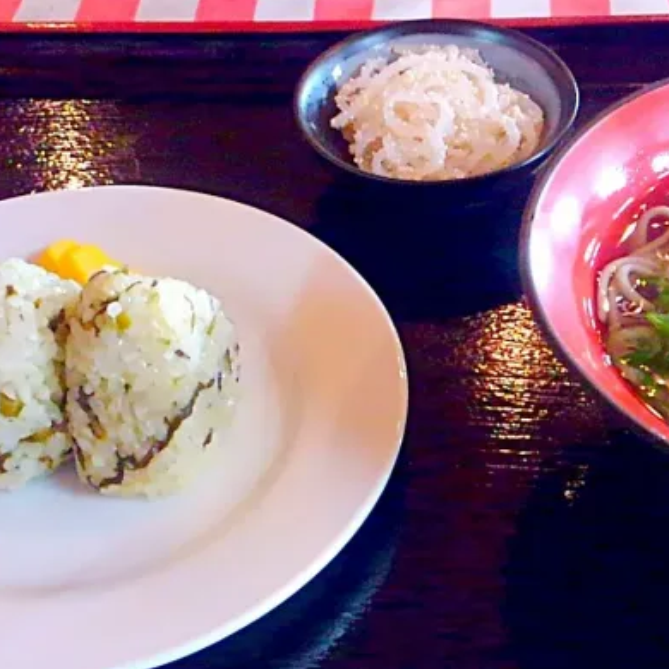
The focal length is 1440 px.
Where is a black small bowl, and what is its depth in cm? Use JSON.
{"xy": [469, 35], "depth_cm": 45.8}
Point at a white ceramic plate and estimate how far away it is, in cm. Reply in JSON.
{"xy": [60, 532], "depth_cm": 34.8}
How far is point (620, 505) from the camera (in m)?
0.35
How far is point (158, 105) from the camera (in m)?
0.47
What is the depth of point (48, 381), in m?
0.35
